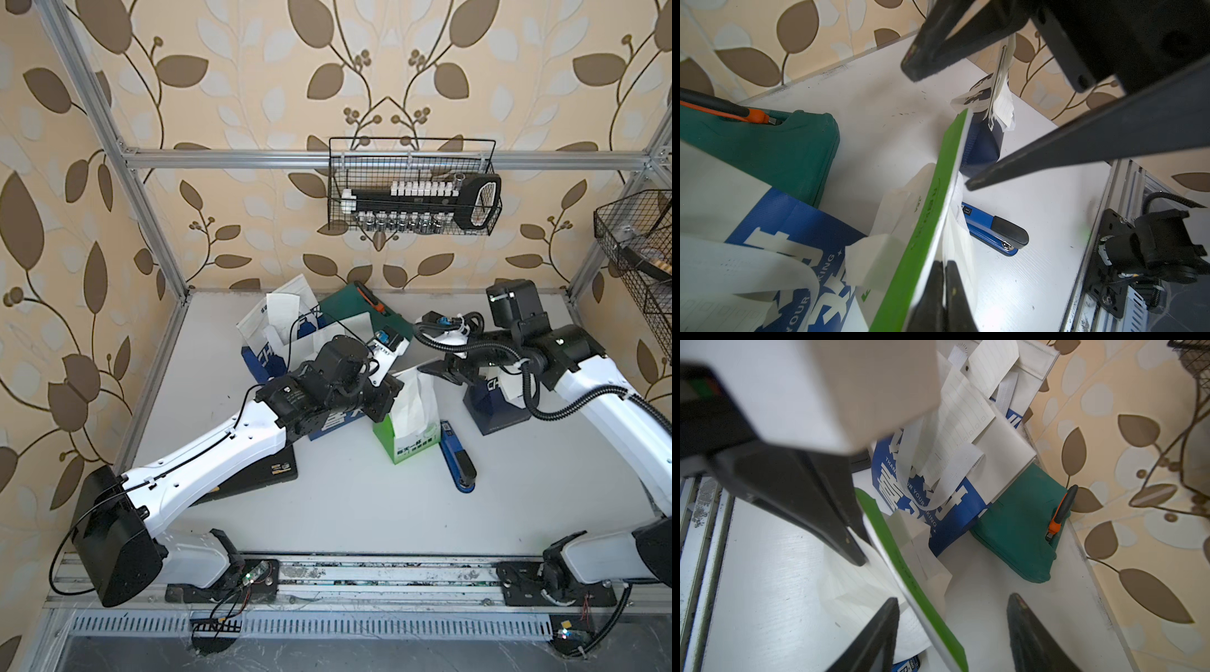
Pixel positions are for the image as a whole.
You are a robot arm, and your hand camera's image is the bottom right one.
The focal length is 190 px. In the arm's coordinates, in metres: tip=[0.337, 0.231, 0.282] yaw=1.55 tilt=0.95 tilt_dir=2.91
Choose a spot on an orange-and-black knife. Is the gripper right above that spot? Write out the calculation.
Orange-and-black knife: at (1062, 509)
Where the gripper would land: (906, 602)
Gap right in the picture: about 0.303 m
Gap up in the picture: about 0.168 m
Picture right, in the arm's axes = (cos(yaw), sin(yaw)) = (cos(1.55), sin(1.55)) = (0.021, 1.000)
Picture up, in the arm's axes = (-sin(yaw), cos(yaw)) = (-1.000, 0.021)
Move = gap right * picture right + gap up * picture up = 0.303 * (0.021, 1.000) + 0.168 * (-1.000, 0.021) = (-0.162, 0.307) m
New position = tip + move = (0.337, 0.231) + (-0.162, 0.307) = (0.175, 0.538) m
Length of the move = sqrt((-0.162)^2 + 0.307^2) = 0.347 m
Lined up (within 0.02 m)? 0.347 >= 0.02, so no
